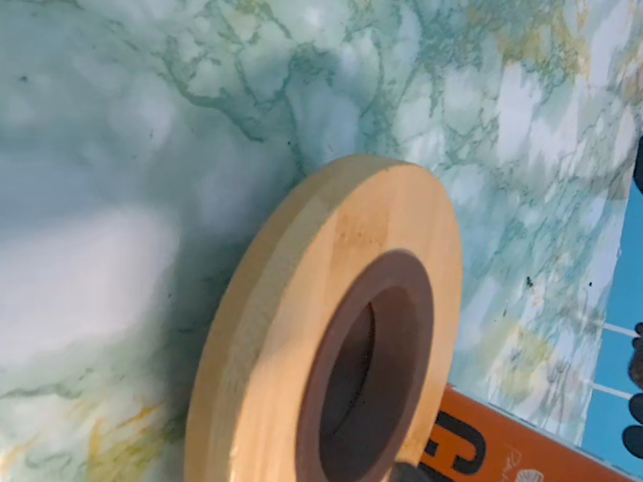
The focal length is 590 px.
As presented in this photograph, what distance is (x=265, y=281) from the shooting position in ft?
0.38

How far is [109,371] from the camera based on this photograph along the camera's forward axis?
117mm

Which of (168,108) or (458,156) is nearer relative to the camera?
(168,108)

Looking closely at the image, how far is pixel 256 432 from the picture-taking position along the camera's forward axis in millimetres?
117

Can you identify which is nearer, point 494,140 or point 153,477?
point 153,477

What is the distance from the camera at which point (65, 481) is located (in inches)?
4.50

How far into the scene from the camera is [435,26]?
0.655ft

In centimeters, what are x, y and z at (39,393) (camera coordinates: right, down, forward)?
(-5.1, 2.6, 10.4)

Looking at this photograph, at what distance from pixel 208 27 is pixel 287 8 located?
2.6 centimetres

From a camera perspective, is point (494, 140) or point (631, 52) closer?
point (494, 140)

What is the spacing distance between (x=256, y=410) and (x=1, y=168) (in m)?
0.06

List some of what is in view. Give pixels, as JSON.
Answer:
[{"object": "wooden ring", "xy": [273, 360]}]

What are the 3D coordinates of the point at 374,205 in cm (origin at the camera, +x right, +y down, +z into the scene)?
(1.0, -0.8, 13.4)

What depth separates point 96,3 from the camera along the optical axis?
0.303ft

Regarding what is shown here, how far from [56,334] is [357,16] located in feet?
0.36

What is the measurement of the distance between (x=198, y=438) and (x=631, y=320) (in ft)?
1.92

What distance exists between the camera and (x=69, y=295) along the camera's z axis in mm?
104

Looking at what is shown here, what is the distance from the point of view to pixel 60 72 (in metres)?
0.09
